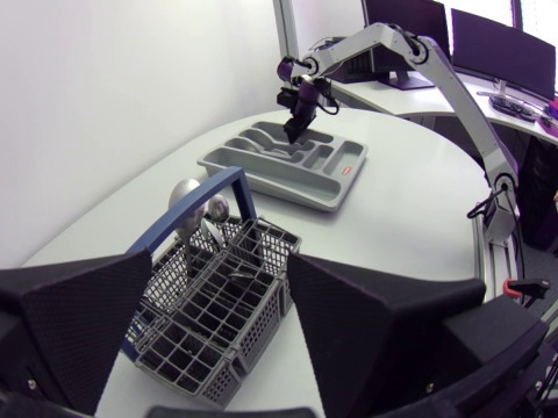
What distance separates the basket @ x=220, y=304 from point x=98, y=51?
approximately 691 millimetres

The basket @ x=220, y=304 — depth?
approximately 246 millimetres

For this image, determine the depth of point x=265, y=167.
approximately 628 millimetres

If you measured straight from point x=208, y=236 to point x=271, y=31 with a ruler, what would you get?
approximately 1273 millimetres

